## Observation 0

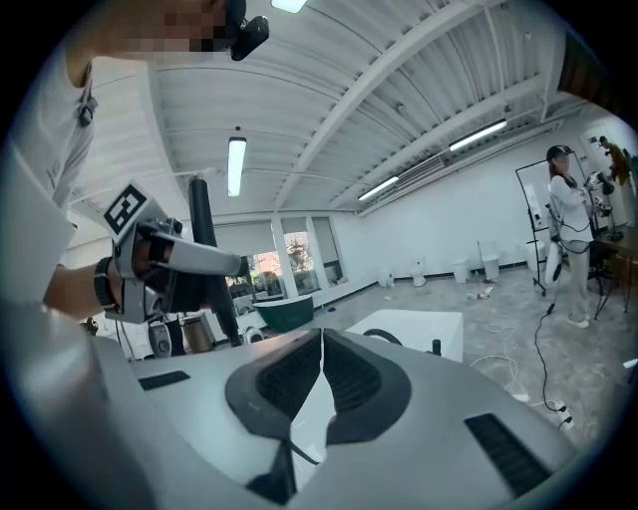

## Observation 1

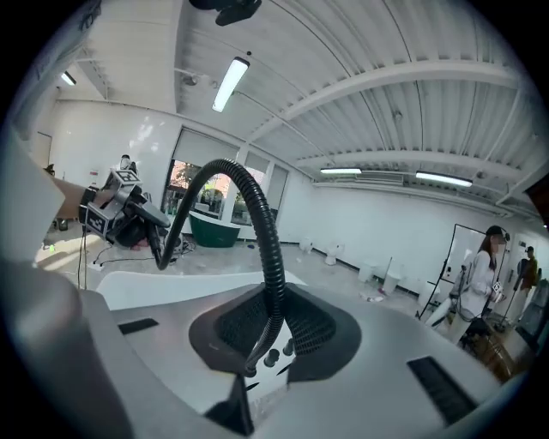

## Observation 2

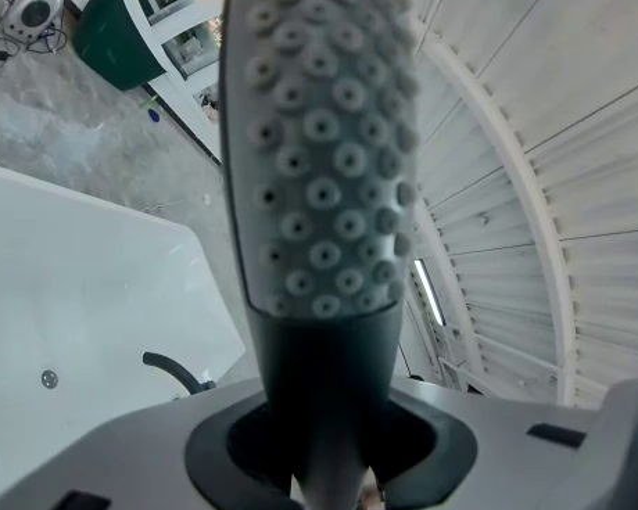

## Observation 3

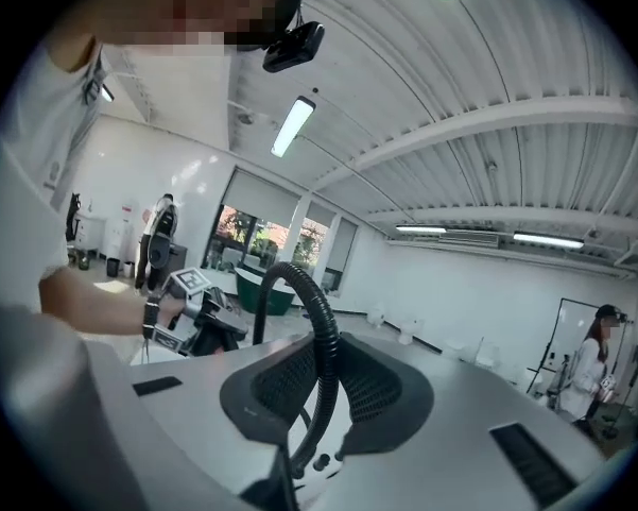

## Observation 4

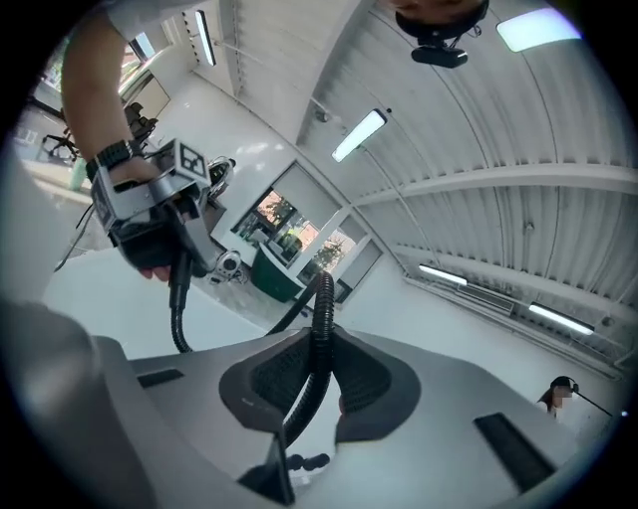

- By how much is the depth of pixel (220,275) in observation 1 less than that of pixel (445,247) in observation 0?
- 2.33 m.
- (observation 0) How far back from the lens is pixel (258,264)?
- 3.49 m.
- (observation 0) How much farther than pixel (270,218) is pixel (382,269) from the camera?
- 0.90 m.
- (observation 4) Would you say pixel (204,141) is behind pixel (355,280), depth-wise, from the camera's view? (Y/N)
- N.
